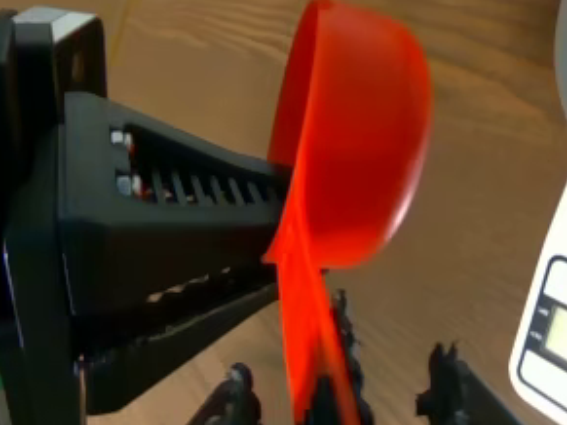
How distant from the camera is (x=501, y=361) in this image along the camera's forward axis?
11.06 inches

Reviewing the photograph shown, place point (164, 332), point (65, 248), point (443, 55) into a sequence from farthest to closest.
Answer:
point (443, 55) > point (164, 332) > point (65, 248)

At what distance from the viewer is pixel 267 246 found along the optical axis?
0.144m

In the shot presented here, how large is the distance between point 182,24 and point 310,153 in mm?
589

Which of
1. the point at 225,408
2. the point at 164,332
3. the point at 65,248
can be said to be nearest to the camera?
the point at 225,408

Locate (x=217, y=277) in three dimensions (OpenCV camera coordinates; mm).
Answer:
(-15, 15, 149)

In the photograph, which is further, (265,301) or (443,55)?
(443,55)

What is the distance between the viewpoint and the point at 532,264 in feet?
0.905

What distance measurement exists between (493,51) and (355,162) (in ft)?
0.739

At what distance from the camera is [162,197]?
15.1cm

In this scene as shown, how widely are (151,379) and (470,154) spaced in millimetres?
223

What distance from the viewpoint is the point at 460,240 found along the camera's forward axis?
31.2 centimetres

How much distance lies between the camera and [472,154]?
1.033 feet

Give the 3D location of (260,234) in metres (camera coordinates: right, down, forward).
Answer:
(-0.005, 0.005, 0.141)

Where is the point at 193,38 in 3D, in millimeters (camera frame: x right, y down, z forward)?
(-88, -175, 637)

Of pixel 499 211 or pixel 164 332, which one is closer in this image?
pixel 164 332

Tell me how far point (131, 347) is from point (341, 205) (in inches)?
2.13

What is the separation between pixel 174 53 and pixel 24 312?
0.584 metres

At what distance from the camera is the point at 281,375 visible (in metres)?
0.416

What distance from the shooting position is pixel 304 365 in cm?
9.8

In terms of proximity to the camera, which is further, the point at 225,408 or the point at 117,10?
the point at 117,10

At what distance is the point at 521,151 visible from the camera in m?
0.290

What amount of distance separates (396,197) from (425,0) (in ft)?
0.890
